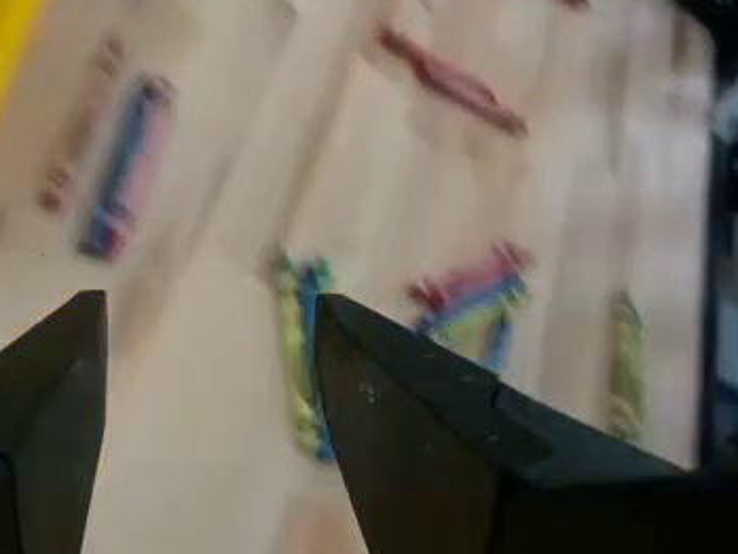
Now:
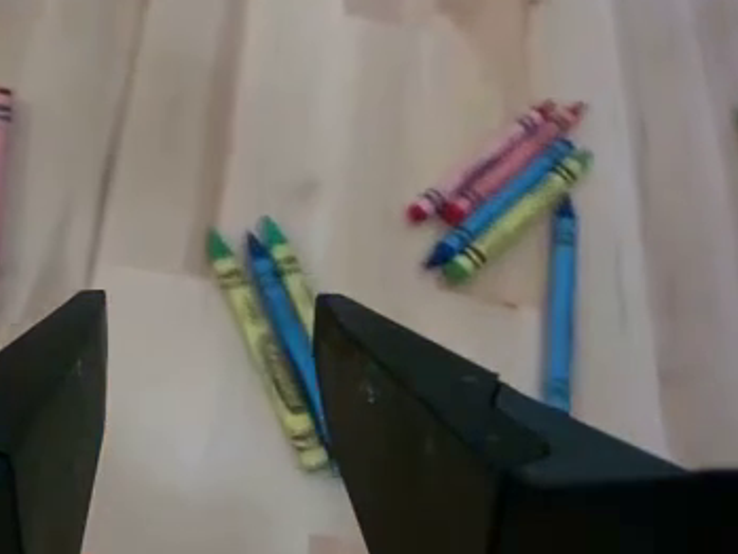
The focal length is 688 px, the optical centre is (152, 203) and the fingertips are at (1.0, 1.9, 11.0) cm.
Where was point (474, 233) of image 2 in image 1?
[446, 319]
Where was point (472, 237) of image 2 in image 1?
[444, 321]
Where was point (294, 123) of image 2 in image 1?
[352, 192]
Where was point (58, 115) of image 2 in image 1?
[195, 118]
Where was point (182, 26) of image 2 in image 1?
[297, 86]
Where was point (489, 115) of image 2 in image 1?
[474, 238]
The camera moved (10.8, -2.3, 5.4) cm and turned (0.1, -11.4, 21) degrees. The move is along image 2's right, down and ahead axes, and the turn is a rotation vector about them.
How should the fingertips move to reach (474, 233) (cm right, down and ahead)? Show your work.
Same point in image 1: (446, 319)
Lens distortion: small
Corrected for the turn = (446, 319) rotated by (-0.1, 11.4, -21) degrees = (649, 181)
Shift in x = 649 - 474 = 175 px
Pixels from centre = 649 - 152 = 497 px
Depth = (focal length * move right - pixels from centre * move ahead) / shift = (688 * 10.8 - 497 * 5.4) / 175 = (7430.4 - 2683.8) / 175 = 4746.6 / 175 = 27.1 cm
Right of the camera = (x - centre x) * depth / focal length = (474 - 152) * 27.1 / 688 = 12.7 cm
Down from the camera = (y - centre y) * depth / focal length = (233 - 203) * 27.1 / 688 = 1.2 cm
Offset = (right, down, depth) - fingertips = (12.7, 1.2, 27.1) - (1.0, 1.9, 11.0) = (11.7, -0.7, 16.1) cm
Is that point where the fingertips would close? no
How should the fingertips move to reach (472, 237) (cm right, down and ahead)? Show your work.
Same point in image 1: (444, 321)
Lens distortion: small
Corrected for the turn = (444, 321) rotated by (-0.1, 11.4, -21) degrees = (648, 184)
Shift in x = 648 - 472 = 176 px
Pixels from centre = 648 - 152 = 496 px
Depth = (focal length * move right - pixels from centre * move ahead) / shift = (688 * 10.8 - 496 * 5.4) / 176 = (7430.4 - 2678.4) / 176 = 4752 / 176 = 27.0 cm
Right of the camera ~ 12.7 cm
Down from the camera ~ 1.4 cm
Offset = (right, down, depth) - fingertips = (12.7, 1.4, 27.0) - (1.0, 1.9, 11.0) = (11.7, -0.5, 16.0) cm
Is that point where the fingertips would close? no
